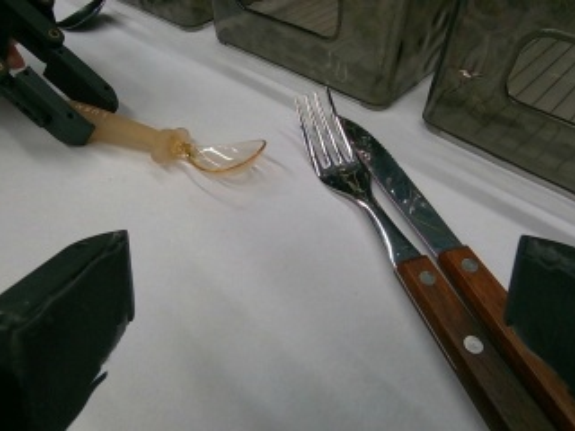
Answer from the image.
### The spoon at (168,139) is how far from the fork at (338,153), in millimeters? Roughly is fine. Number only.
87

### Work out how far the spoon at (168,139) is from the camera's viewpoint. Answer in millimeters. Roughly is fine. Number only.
196

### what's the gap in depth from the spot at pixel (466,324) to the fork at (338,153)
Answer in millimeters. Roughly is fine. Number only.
68

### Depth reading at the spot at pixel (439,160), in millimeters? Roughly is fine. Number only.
197

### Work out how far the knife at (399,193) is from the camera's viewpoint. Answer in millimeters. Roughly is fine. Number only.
178

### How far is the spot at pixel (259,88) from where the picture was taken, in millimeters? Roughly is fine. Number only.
244

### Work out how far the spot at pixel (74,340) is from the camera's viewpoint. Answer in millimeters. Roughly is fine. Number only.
62

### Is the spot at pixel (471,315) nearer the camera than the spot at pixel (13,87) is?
Yes

